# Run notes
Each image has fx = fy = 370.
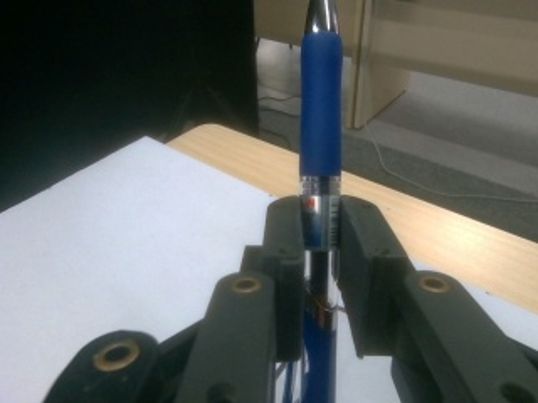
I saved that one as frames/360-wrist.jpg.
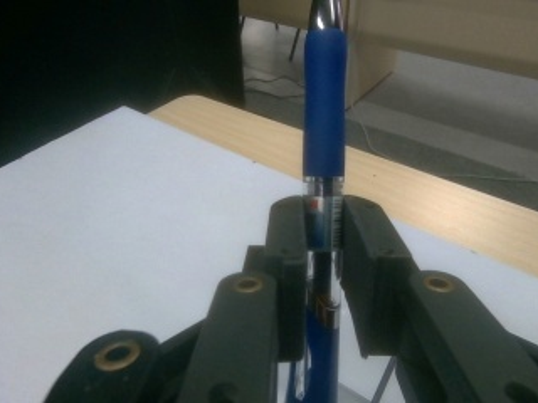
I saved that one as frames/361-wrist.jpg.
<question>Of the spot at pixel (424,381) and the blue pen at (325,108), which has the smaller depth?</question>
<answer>The spot at pixel (424,381)</answer>
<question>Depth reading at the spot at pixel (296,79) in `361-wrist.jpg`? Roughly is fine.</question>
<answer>79 in</answer>
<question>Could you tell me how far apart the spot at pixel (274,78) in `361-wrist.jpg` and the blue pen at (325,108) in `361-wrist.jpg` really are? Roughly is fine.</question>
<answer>81 in</answer>
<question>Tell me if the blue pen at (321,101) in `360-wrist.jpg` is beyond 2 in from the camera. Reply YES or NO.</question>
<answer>YES</answer>
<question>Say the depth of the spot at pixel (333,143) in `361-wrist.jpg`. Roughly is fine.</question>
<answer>3 in</answer>
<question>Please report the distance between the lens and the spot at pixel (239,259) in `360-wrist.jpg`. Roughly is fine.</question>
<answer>12 in</answer>
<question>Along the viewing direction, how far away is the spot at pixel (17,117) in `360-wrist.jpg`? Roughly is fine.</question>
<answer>31 in</answer>
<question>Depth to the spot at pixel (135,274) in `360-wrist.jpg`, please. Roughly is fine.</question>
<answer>11 in</answer>
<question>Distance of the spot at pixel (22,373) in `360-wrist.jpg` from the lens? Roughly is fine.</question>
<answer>9 in</answer>
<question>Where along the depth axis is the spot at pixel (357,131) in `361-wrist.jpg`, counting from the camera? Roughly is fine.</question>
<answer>64 in</answer>
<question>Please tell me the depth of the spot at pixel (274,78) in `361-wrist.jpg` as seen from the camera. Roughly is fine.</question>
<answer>80 in</answer>
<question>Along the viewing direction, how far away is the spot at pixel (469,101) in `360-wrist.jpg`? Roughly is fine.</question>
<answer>77 in</answer>
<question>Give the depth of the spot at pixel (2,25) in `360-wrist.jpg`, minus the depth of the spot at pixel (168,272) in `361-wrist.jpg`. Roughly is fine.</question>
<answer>18 in</answer>
